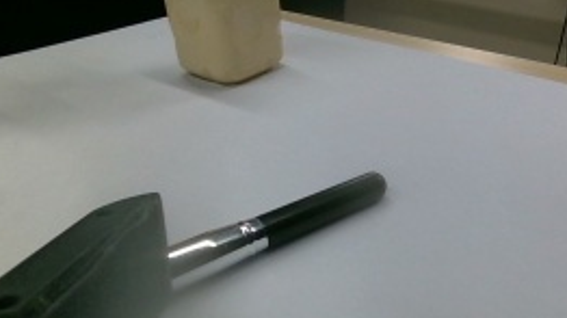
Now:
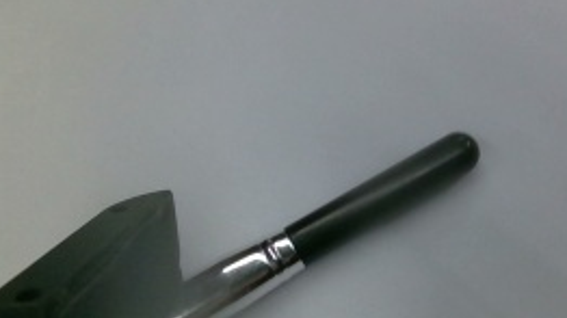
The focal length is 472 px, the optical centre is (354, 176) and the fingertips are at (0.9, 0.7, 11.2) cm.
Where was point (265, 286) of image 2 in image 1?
[237, 252]
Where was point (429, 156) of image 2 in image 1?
[354, 180]
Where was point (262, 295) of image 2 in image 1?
[234, 262]
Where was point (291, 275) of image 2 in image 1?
[257, 249]
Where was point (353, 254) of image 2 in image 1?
[303, 245]
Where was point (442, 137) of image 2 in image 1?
[362, 173]
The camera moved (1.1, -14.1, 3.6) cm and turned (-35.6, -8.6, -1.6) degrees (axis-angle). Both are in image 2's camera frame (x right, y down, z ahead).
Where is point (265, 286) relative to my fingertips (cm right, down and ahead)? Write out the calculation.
In image 1: (237, 252)
Lens distortion: small
Corrected for the turn = (237, 252) rotated by (35.6, 8.6, 1.6) degrees = (306, -60)
Disparity in y = -60 - 286 = -346 px
Pixels from centre = -60 - 176 = -236 px
Depth = (focal length * move down - pixels from centre * move ahead) / disparity = (472 * (-14.1) - (-236) * 3.6) / (-346) = (-6655.2 - (-849.6)) / (-346) = -5805.6 / (-346) = 16.8 cm
Right of the camera = (x - centre x) * depth / focal length = (265 - 354) * 16.8 / 472 = -3.2 cm
Down from the camera = (y - centre y) * depth / focal length = (286 - 176) * 16.8 / 472 = 3.9 cm
Offset = (right, down, depth) - fingertips = (-3.2, 3.9, 16.8) - (0.9, 0.7, 11.2) = (-4.1, 3.2, 5.6) cm
Between the fingers? no
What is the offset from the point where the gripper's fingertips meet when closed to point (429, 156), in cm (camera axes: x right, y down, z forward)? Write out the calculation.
In image 1: (354, 180)
Lens distortion: small
Corrected for the turn = (354, 180) rotated by (35.6, 8.6, 1.6) degrees = (441, -158)
Disparity in y = -158 - 156 = -314 px
Pixels from centre = -158 - 176 = -334 px
Depth = (focal length * move down - pixels from centre * move ahead) / disparity = (472 * (-14.1) - (-334) * 3.6) / (-314) = (-6655.2 - (-1202.4)) / (-314) = -5452.8 / (-314) = 17.4 cm
Right of the camera = (x - centre x) * depth / focal length = (429 - 354) * 17.4 / 472 = 2.8 cm
Down from the camera = (y - centre y) * depth / focal length = (156 - 176) * 17.4 / 472 = -0.7 cm
Offset = (right, down, depth) - fingertips = (2.8, -0.7, 17.4) - (0.9, 0.7, 11.2) = (1.9, -1.4, 6.2) cm
Between the fingers? no
